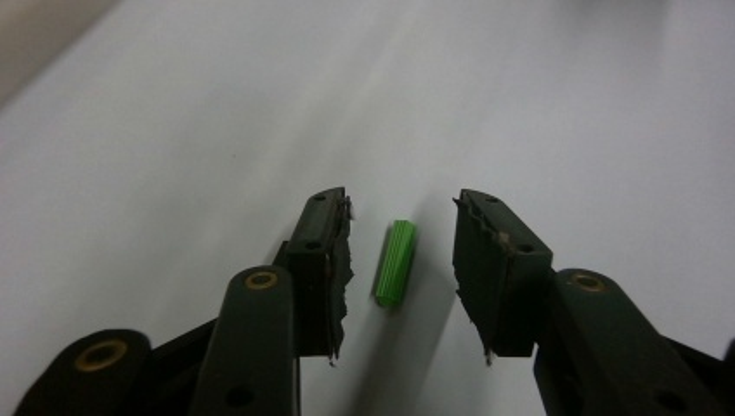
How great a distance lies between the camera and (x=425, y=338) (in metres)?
0.107

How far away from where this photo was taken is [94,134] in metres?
0.123

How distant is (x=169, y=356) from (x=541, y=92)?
147 millimetres

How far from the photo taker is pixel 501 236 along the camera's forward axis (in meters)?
0.074

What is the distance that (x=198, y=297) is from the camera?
10.6cm

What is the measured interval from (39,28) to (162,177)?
8.0 cm

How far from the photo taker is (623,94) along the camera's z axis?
14.8 centimetres

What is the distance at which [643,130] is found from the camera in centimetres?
14.2

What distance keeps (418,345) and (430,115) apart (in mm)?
79

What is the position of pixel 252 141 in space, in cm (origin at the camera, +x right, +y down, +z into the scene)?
(-3.9, -2.3, 12.6)

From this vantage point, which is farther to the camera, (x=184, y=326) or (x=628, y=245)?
(x=628, y=245)

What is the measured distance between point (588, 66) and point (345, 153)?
4.23 inches

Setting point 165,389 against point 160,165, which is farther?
point 160,165

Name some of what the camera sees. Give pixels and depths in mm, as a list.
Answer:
- small green ribbed plug (396,262): 110 mm

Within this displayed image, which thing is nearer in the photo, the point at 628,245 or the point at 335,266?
the point at 335,266

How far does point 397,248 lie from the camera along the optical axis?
11.1cm

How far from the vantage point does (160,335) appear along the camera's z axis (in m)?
0.102

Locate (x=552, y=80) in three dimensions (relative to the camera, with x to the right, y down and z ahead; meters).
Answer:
(0.073, -0.050, 0.147)
